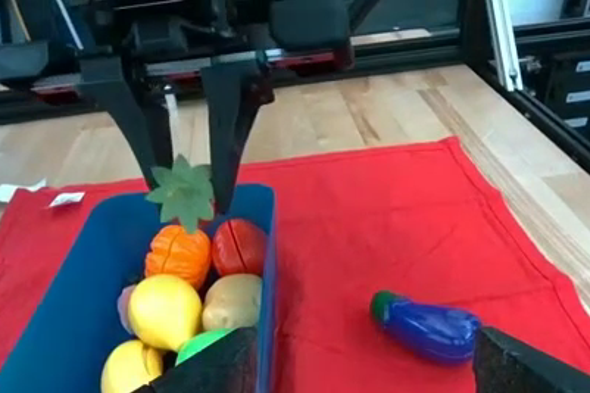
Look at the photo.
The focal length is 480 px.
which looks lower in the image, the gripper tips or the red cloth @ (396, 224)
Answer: the gripper tips
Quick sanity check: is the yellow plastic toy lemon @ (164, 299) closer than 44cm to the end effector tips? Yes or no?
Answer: yes
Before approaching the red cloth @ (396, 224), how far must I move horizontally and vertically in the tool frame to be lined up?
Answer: right by 4.9cm; down by 4.5cm
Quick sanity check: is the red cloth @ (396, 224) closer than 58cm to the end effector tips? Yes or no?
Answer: yes
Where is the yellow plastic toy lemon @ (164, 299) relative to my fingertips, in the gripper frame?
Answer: left by 10.6cm; down by 5.8cm; forward by 16.3cm
